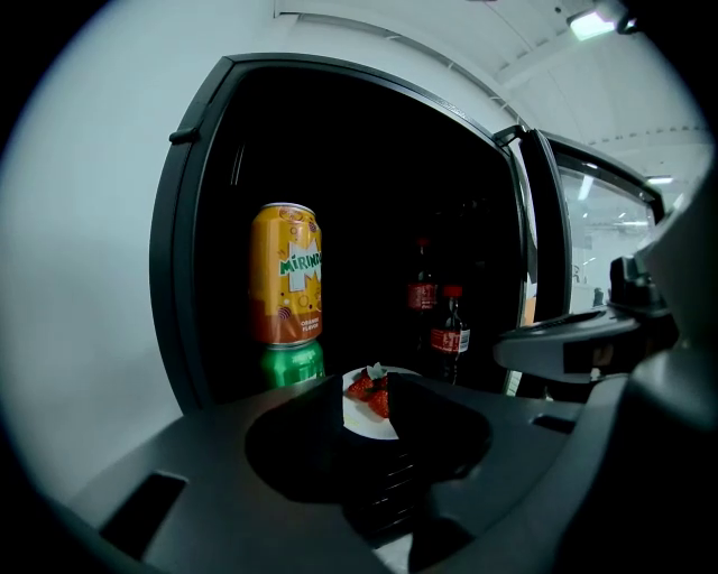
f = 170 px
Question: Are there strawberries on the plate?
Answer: Yes, there are strawberries on the plate.

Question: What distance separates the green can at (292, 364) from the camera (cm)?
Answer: About 12.6 cm.

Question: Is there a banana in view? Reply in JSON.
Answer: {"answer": false}

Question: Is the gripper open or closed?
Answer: The gripper is open.

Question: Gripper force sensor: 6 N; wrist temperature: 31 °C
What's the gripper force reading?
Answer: 6 N

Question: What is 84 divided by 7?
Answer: 84 divided by 7 is 12.

